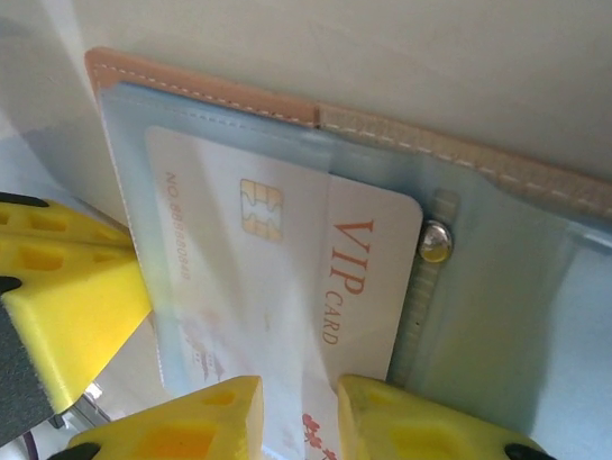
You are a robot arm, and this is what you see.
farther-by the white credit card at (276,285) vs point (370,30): 2.6 cm
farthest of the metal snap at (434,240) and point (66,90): point (66,90)
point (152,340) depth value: 15.6 cm
